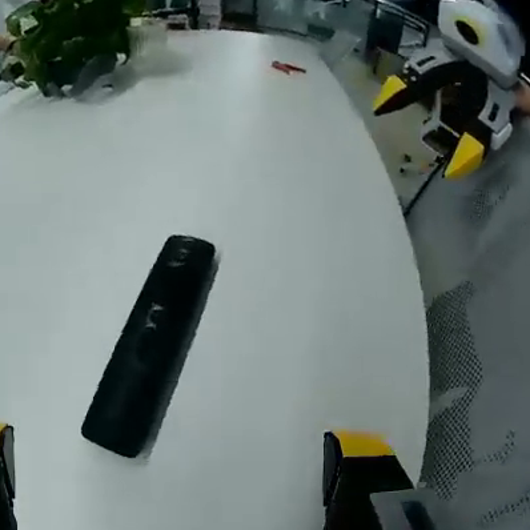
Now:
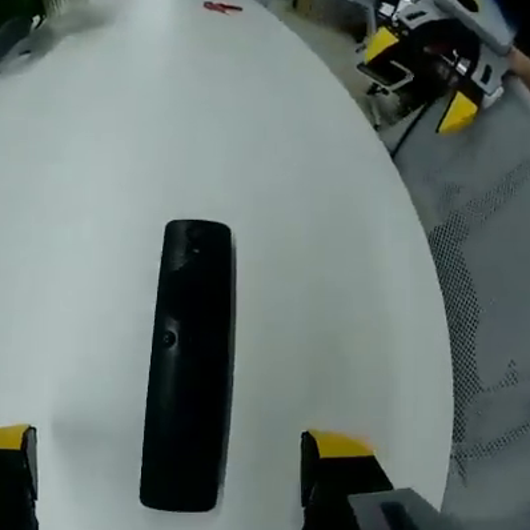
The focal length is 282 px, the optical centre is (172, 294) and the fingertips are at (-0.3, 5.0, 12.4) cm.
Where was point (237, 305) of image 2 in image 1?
[204, 313]
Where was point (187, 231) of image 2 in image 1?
[179, 245]
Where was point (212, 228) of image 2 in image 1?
[199, 245]
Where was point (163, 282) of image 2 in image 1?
[145, 288]
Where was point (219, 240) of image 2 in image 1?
[202, 256]
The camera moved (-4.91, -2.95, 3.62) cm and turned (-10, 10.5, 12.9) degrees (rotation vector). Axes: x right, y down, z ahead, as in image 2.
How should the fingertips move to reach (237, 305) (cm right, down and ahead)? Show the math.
Match in image 1: (204, 313)
Lens distortion: small
Corrected for the turn = (204, 313) rotated by (10, -10.5, -12.9) degrees = (150, 262)
Disparity in x = 150 − 237 = -87 px
Pixels from centre = 150 − 172 = -22 px
Depth = (focal length × move right − pixels from centre × move ahead) ÷ disparity = (282 × (-4.91) − (-22) × 3.62) ÷ (-87) = (-1384.62 − (-79.64)) ÷ (-87) = -1304.98 ÷ (-87) = 15.0 cm
Right of the camera = (x − centre x) × depth ÷ focal length = (237 − 172) × 15.0 ÷ 282 = 3.5 cm
Down from the camera = (y − centre y) × depth ÷ focal length = (305 − 294) × 15.0 ÷ 282 = 0.6 cm
From the fingertips = (right, down, depth) − fingertips = (3.5, 0.6, 15.0) − (-0.3, 5.0, 12.4) = (3.8, -4.4, 2.6) cm
Would closing now pinch that exact spot? no
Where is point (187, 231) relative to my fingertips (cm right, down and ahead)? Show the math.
Match in image 1: (179, 245)
Lens distortion: small
Corrected for the turn = (179, 245) rotated by (10, -10.5, -12.9) degrees = (109, 197)
Disparity in x = 109 − 187 = -78 px
Pixels from centre = 109 − 172 = -63 px
Depth = (focal length × move right − pixels from centre × move ahead) ÷ disparity = (282 × (-4.91) − (-63) × 3.62) ÷ (-78) = (-1384.62 − (-228.06)) ÷ (-78) = -1156.56 ÷ (-78) = 14.8 cm
Right of the camera = (x − centre x) × depth ÷ focal length = (187 − 172) × 14.8 ÷ 282 = 0.8 cm
Down from the camera = (y − centre y) × depth ÷ focal length = (231 − 294) × 14.8 ÷ 282 = -3.3 cm
From the fingertips = (right, down, depth) − fingertips = (0.8, -3.3, 14.8) − (-0.3, 5.0, 12.4) = (1.1, -8.3, 2.4) cm
Would closing now pinch that exact spot? no
